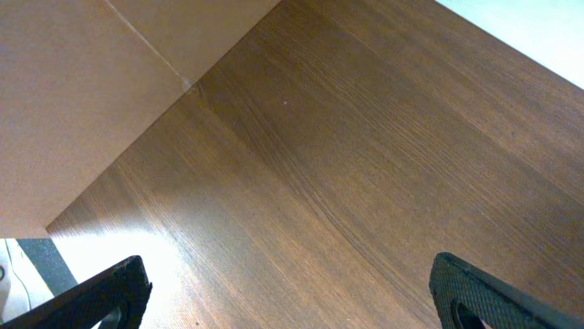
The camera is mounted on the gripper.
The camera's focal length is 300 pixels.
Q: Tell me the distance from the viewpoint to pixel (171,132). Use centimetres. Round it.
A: ~56 cm
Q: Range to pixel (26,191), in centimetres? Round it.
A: ~48 cm
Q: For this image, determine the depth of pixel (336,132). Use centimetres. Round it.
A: ~50 cm
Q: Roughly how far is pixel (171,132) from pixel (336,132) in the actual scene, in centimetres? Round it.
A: ~31 cm
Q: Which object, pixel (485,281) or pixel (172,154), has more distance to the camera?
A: pixel (172,154)
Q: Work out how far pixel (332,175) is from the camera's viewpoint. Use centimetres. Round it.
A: ~48 cm
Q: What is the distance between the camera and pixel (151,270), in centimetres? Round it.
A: ~50 cm
